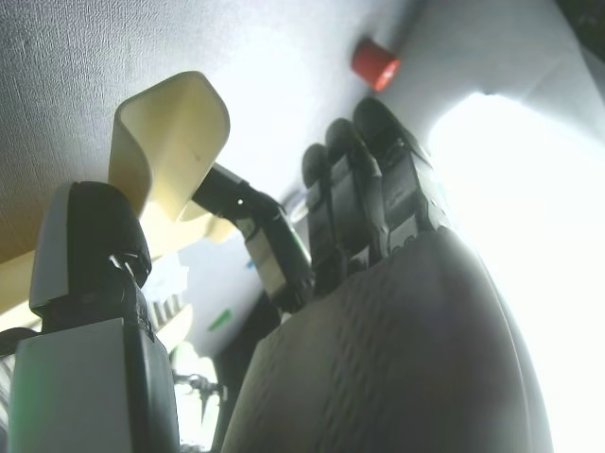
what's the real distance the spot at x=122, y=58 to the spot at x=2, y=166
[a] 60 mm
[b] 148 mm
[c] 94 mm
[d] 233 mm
a

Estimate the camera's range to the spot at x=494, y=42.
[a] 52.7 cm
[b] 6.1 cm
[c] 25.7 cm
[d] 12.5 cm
c

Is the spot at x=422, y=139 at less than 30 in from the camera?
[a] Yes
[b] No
a

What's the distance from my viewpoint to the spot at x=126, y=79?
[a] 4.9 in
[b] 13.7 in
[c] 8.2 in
a

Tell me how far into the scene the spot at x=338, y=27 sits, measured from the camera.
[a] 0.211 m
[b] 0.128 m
a

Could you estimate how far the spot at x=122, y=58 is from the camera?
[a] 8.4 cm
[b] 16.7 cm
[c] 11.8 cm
c

